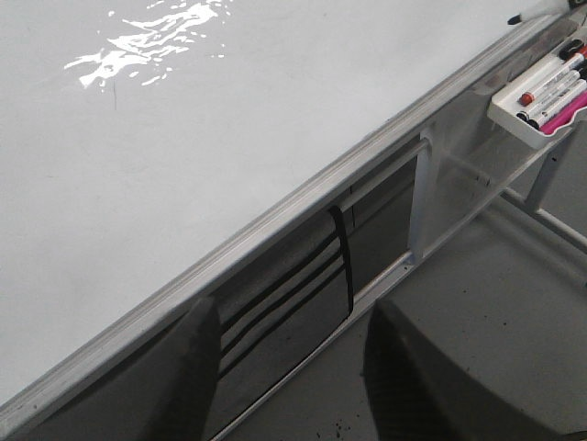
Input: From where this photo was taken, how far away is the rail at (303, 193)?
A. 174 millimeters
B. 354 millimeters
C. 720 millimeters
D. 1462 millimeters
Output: B.
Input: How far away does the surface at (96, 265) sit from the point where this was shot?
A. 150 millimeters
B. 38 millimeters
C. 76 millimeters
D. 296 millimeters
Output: D.
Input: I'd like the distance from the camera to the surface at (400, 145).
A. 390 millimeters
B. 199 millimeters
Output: A.
